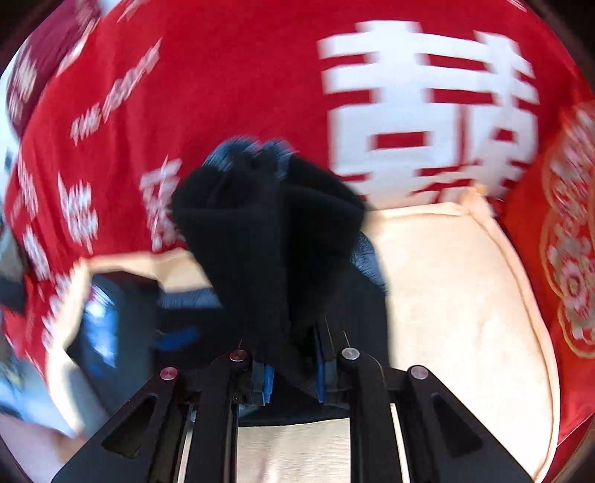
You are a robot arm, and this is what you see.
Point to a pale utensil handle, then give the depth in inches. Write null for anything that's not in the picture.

null

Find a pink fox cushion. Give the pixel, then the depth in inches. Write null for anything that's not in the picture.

null

